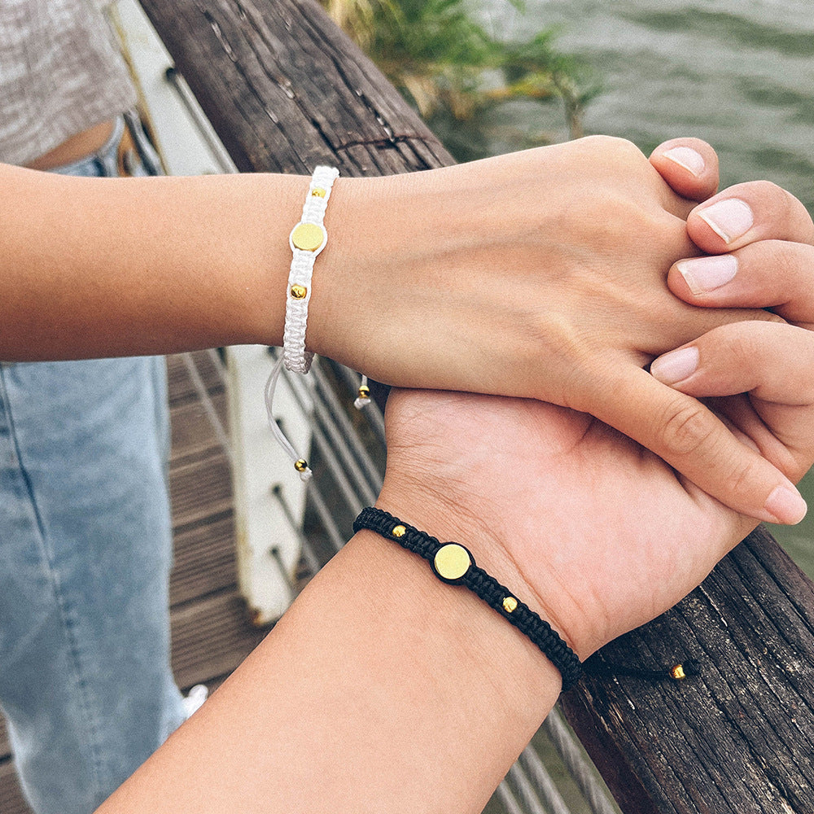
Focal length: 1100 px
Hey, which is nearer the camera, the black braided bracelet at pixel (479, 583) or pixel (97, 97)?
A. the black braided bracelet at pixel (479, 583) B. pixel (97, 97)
A
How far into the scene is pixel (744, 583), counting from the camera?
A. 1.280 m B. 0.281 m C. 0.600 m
B
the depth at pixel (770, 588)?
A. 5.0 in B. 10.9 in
B
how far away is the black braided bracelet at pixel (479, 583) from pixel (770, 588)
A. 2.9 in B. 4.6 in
A
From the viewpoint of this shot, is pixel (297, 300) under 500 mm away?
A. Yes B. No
A
